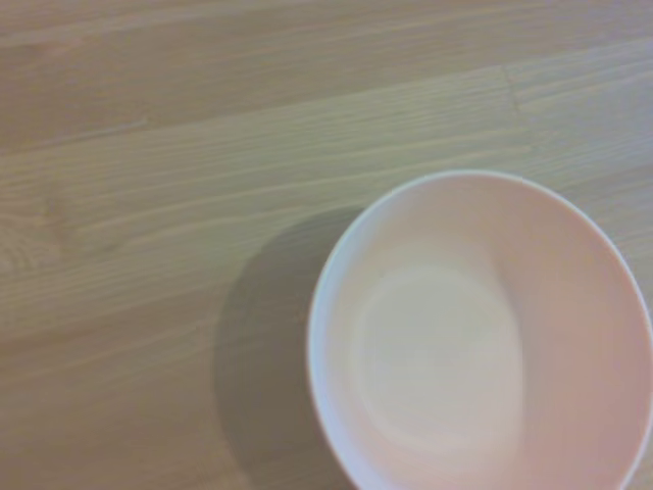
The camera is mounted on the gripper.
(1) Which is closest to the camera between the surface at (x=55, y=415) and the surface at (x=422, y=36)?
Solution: surface at (x=55, y=415)
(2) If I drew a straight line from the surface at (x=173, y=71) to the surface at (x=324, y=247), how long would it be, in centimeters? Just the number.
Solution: 9.8
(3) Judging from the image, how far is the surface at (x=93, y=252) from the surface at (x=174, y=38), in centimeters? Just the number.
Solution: 9.9
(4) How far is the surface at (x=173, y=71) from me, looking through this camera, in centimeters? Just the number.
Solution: 26.7
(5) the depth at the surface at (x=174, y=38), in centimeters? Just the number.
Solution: 27.1
